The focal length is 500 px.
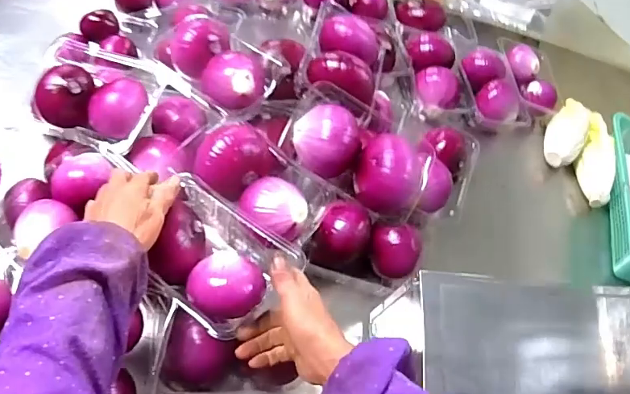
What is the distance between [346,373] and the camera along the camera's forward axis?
378 millimetres

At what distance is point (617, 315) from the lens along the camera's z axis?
0.522 metres

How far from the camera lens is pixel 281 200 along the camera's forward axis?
0.549 meters

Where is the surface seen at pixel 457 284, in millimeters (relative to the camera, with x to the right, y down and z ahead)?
(148, 88, 493)

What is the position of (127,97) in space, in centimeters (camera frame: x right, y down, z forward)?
(-22.0, -12.0, 55.3)

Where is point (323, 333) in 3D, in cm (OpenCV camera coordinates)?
(0.9, 11.7, 41.7)

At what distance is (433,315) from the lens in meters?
0.470

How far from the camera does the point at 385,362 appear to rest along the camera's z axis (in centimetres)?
37.8

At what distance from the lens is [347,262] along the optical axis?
640 mm

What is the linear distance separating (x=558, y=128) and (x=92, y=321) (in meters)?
0.814

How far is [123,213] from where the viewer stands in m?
0.431

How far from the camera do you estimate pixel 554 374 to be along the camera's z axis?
0.466 metres

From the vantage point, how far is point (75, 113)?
563 mm
